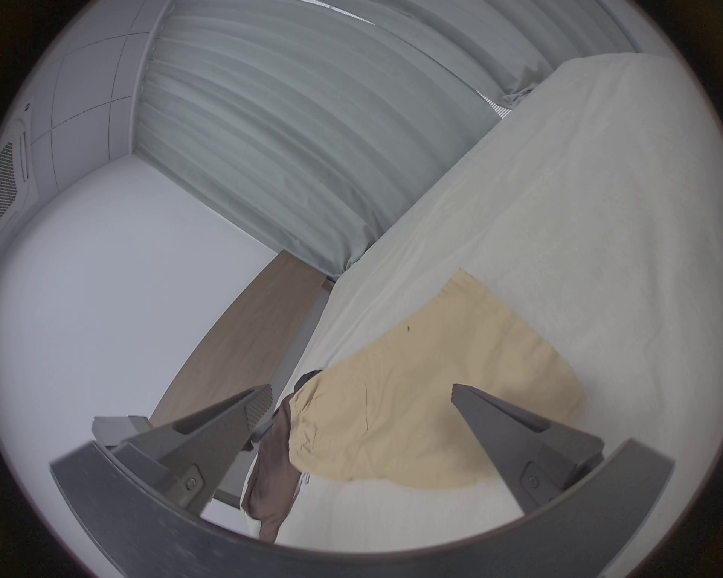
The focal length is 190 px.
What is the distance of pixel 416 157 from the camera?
33.07 inches

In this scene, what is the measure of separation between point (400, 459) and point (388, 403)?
0.313 ft

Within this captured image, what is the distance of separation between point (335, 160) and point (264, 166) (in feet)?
1.531

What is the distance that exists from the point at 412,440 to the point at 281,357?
95.0cm

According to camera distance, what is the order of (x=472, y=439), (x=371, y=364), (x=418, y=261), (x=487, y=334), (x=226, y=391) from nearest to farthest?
(x=472, y=439) < (x=487, y=334) < (x=371, y=364) < (x=418, y=261) < (x=226, y=391)

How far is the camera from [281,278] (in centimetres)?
124.5

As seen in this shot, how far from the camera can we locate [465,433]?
142 mm

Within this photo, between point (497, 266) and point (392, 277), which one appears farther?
point (392, 277)

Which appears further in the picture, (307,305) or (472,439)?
(307,305)

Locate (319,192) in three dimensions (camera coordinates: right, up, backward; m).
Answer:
(-0.245, 0.573, -1.072)

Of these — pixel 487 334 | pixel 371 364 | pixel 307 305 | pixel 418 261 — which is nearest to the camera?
pixel 487 334

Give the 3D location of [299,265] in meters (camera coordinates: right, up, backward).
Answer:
(-0.441, 0.179, -1.382)

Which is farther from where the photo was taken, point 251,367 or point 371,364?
point 251,367

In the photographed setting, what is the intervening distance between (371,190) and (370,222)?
189mm

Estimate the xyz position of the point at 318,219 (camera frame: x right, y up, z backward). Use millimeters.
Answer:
(-273, 448, -1200)

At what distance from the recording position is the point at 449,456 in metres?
0.144

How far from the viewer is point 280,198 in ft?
3.728

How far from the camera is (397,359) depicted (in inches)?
12.80

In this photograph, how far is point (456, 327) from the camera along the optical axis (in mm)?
263

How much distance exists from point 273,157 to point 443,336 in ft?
4.158

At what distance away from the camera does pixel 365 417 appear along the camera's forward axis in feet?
0.920

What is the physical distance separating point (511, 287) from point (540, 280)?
0.040 meters

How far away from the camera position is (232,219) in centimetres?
126.7
